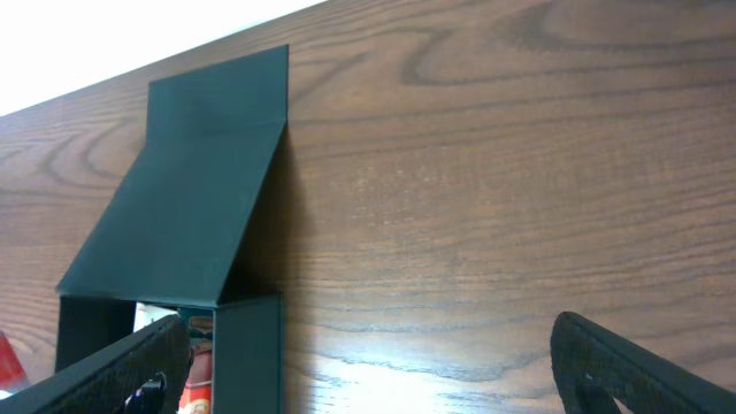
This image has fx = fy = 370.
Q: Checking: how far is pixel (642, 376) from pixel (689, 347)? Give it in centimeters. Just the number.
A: 22.2
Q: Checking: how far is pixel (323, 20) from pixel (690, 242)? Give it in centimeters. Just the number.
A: 33.6
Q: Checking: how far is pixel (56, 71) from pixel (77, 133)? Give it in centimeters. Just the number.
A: 8.5
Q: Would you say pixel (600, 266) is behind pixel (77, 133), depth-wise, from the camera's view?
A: No
